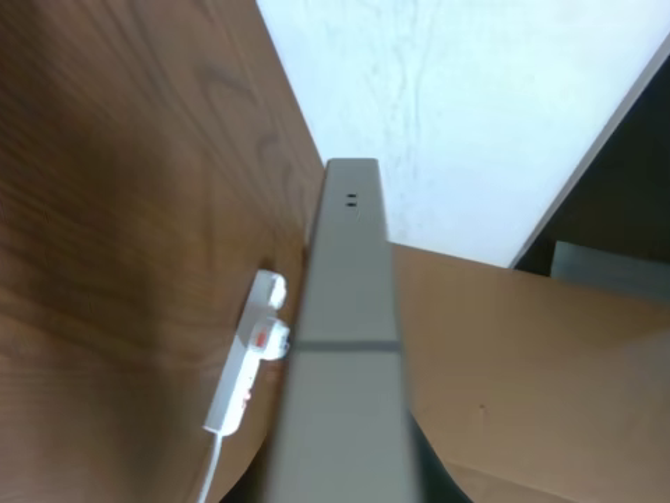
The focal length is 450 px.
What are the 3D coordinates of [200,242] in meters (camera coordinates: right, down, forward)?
(-0.131, -0.009, 0.451)

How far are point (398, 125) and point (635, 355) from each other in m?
0.682

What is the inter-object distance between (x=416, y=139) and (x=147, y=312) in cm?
39.7

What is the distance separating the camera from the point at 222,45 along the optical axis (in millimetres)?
408

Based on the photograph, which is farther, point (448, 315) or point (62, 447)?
point (448, 315)

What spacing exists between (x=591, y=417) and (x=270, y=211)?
719 mm

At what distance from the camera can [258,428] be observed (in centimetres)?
75.2

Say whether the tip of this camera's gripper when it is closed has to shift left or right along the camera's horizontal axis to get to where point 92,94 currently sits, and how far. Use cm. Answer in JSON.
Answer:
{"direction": "left", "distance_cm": 15.4}

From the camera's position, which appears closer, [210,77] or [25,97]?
[25,97]

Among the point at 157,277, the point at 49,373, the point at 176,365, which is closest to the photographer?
the point at 49,373

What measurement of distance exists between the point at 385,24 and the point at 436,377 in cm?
71.0

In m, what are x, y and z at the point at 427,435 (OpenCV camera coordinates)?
(0.186, 0.366, 0.893)

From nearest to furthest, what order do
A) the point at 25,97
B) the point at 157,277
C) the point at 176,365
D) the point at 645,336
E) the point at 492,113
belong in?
the point at 25,97
the point at 157,277
the point at 176,365
the point at 492,113
the point at 645,336

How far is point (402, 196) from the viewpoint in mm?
793

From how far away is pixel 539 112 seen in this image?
0.477 m

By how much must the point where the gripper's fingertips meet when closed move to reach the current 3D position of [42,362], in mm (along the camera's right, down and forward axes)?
(-193, 38, 206)

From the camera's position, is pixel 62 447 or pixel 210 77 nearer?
pixel 62 447

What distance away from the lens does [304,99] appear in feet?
1.940

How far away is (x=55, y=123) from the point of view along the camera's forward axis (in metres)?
0.269

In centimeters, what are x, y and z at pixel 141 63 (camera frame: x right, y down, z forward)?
(-13.4, -13.0, 32.1)

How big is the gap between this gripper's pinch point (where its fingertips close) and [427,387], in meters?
0.882

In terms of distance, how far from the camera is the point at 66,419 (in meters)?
0.333

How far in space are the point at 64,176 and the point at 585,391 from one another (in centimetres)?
92.2

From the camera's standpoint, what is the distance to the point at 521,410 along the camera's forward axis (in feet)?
2.849

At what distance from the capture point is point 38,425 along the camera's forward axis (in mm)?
310

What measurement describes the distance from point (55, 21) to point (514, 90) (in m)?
0.394

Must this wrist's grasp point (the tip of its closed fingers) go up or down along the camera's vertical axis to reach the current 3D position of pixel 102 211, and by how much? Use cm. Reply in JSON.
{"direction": "up", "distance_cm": 6.1}
